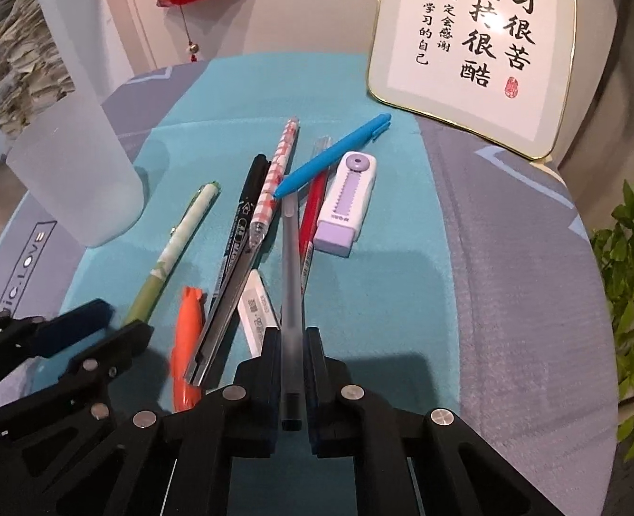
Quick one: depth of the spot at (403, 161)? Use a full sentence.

The camera depth at the spot at (403, 161) is 20.3 cm.

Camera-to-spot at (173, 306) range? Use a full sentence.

Measured from the camera, the spot at (173, 306) is 14.7 cm away.

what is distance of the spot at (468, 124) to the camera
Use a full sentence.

The estimated depth of the spot at (468, 124) from the camera is 22.1 cm.

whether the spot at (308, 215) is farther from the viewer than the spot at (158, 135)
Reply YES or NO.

NO.

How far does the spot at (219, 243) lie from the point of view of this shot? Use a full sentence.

The image puts the spot at (219, 243) at a depth of 16.8 cm.

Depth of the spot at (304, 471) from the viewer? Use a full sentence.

The distance from the camera to the spot at (304, 471) comes out to 10.5 cm.

